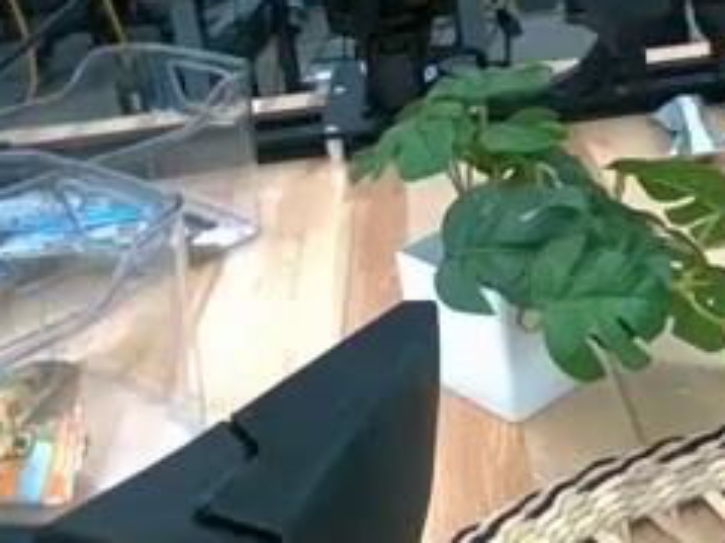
In this picture, how far from the camera is the spot at pixel (222,511) (centimeters)? No need to be exact. Digits only.
7

What's the distance from my viewpoint to the potted sprig at (571,238) (centimeters)? No need to be exact. Digits only.
33

Calculate the distance from the potted sprig at (571,238) to the spot at pixel (371,131). Answer in centimeters. No need to be exact. Digits only.
42

How much distance separates the camera from the spot at pixel (371,131) (centimeters)? No need to be exact. Digits only.
73

